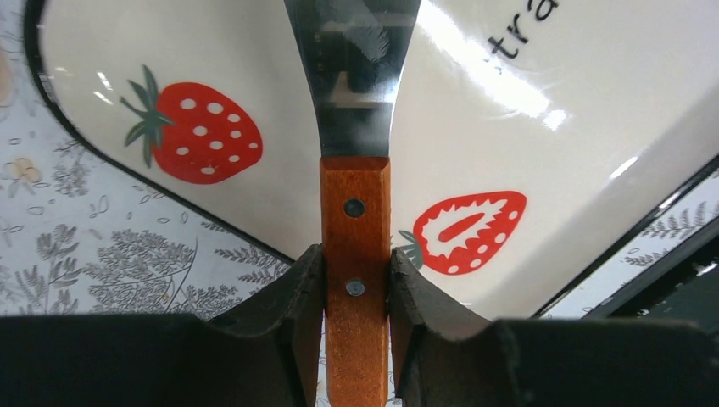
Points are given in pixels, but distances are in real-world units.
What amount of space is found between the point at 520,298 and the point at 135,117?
0.716 ft

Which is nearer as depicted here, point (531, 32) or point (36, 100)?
point (531, 32)

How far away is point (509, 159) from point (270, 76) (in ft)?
0.38

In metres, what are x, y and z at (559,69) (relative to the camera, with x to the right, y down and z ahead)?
(0.084, -0.058, 0.153)

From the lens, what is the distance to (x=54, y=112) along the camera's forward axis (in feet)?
0.54

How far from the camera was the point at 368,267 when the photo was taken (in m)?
0.12

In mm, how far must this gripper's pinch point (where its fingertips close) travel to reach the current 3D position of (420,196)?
50

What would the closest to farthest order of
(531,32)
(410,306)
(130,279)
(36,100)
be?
(410,306) → (531,32) → (36,100) → (130,279)

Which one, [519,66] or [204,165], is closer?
[519,66]

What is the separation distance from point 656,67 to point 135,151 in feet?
0.76

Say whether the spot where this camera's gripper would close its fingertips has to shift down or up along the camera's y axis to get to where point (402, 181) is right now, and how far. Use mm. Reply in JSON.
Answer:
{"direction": "up", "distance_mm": 31}

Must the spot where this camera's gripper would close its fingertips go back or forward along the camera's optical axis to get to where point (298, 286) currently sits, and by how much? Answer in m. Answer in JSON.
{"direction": "back", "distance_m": 0.052}

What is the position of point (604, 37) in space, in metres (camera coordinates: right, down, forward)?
(0.099, -0.069, 0.147)

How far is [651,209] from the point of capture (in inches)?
7.06

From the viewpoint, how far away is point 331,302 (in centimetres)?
12.8

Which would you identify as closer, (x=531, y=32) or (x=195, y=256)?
(x=531, y=32)

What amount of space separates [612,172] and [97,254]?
0.905 feet

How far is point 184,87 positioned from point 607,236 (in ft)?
0.72

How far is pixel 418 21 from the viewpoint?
0.482 feet

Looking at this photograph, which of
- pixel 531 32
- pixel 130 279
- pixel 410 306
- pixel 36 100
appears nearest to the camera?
pixel 410 306

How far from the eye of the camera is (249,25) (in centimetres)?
15.0

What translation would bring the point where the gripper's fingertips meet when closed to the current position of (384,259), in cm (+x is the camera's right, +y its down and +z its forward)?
(1.0, -0.1, -2.4)

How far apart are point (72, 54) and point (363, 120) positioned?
13.8 cm

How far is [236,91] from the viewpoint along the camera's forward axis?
0.16 m

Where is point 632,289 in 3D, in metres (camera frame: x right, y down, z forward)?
(0.155, 0.047, 0.206)

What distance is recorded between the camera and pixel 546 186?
176mm

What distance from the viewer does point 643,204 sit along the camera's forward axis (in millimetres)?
178
